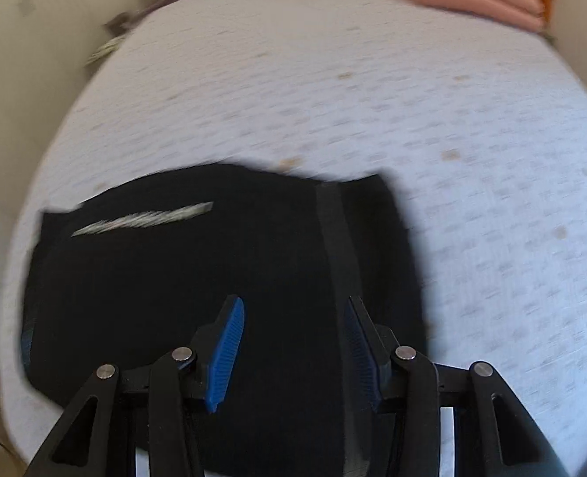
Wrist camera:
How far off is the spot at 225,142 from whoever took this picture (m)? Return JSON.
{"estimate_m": 0.367}
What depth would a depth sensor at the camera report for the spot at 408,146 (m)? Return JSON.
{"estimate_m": 0.328}
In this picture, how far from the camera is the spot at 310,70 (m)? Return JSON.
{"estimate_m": 0.414}
